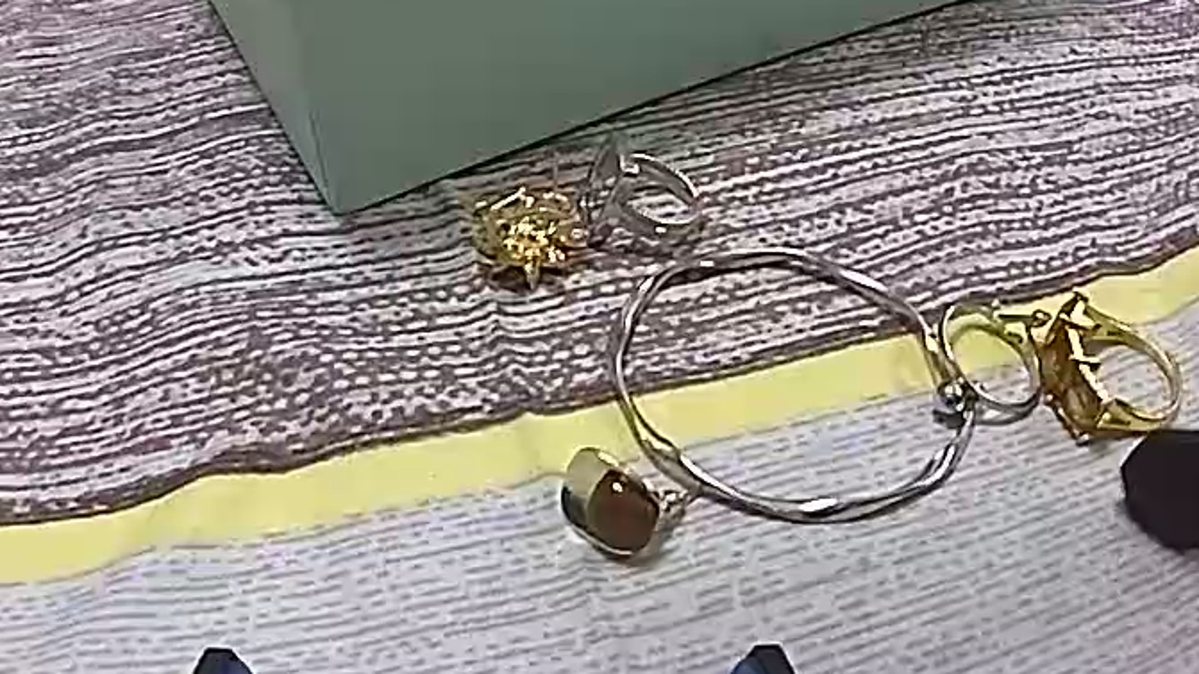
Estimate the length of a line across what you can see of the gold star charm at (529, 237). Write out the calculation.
Physical span ≈ 1.8 cm
Endpoints: (481, 258), (581, 215)
Span in the image = √((581 - 481)² + (258 - 215)²) = 109 px
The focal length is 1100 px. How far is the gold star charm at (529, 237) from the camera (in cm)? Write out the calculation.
Depth = focal length · physical span / span in the image = 1100 · 1.8 / 109 = 18.2 cm
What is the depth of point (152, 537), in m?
0.14
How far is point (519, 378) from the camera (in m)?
0.16
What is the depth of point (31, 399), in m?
0.16
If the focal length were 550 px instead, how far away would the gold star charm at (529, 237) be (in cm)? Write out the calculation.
Depth = focal length · physical span / span in the image = 550 · 1.8 / 109 = 9.1 cm
